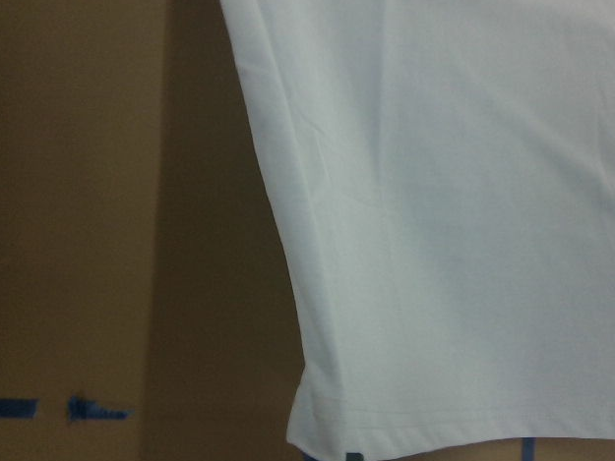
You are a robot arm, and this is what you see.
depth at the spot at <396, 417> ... 0.269 meters
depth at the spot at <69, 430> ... 0.239 meters
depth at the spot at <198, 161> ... 0.270 meters
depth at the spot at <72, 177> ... 0.253 meters
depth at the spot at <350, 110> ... 0.292 meters
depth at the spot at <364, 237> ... 0.282 meters
